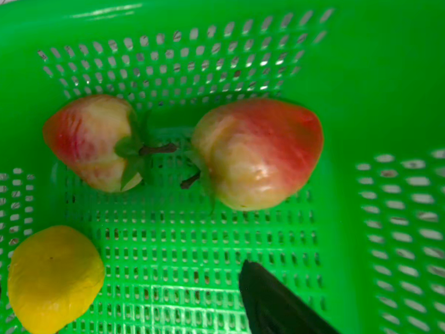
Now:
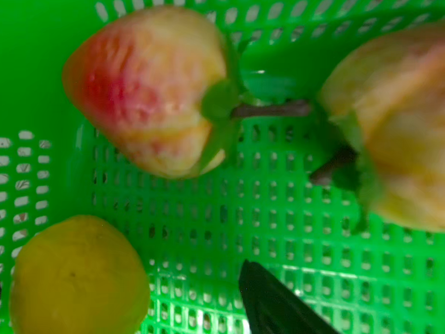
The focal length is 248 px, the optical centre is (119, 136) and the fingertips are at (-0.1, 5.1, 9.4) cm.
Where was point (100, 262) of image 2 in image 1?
[69, 250]
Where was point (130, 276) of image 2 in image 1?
[87, 258]
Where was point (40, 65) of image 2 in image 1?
[28, 125]
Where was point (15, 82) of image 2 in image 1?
[12, 137]
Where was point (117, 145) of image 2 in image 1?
[77, 173]
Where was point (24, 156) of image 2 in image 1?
[16, 185]
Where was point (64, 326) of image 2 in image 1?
[46, 289]
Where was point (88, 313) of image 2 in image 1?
[60, 280]
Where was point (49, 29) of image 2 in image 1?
[34, 105]
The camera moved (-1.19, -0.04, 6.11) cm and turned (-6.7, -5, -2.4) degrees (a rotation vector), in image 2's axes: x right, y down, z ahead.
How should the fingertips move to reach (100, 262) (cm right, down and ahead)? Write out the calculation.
Same point in image 1: (69, 250)
Lens distortion: small
Without the rotation = (69, 250) rotated by (6.7, 5, 2.4) degrees = (89, 214)
Shift in y = 214 - 262 = -48 px
Pixels from centre = 214 - 136 = 78 px
Depth = (focal length * move down - pixels from centre * move ahead) / shift = (248 * (-0.04) - 78 * 6.11) / (-48) = (-9.92 - 476.58) / (-48) = -486.5 / (-48) = 10.1 cm
Right of the camera ≈ -0.8 cm
Down from the camera ≈ 4.8 cm
Offset = (right, down, depth) - fingertips = (-0.8, 4.8, 10.1) - (-0.1, 5.1, 9.4) = (-0.7, -0.3, 0.7) cm
If I closed now, would that point be between the fingertips? maybe
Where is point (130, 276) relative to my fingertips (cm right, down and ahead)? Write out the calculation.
Same point in image 1: (87, 258)
Lens distortion: small
Without the rotation = (87, 258) rotated by (6.7, 5, 2.4) degrees = (106, 222)
Shift in y = 222 - 276 = -54 px
Pixels from centre = 222 - 136 = 86 px
Depth = (focal length * move down - pixels from centre * move ahead) / shift = (248 * (-0.04) - 86 * 6.11) / (-54) = (-9.92 - 525.46) / (-54) = -535.38 / (-54) = 9.9 cm
Right of the camera ≈ 0.4 cm
Down from the camera ≈ 5.2 cm
Offset = (right, down, depth) - fingertips = (0.4, 5.2, 9.9) - (-0.1, 5.1, 9.4) = (0.5, 0.1, 0.5) cm
If I closed now, would that point be between the fingertips? yes
